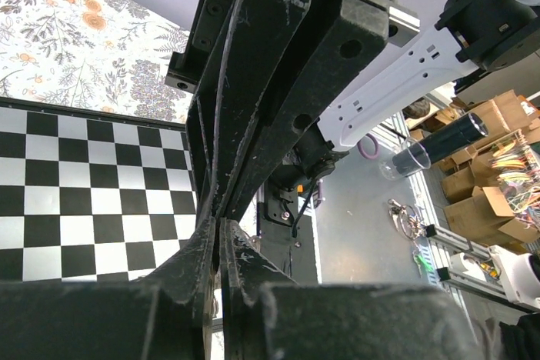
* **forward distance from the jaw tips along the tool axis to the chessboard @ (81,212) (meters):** 0.144
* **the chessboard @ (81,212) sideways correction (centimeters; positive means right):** -17.0
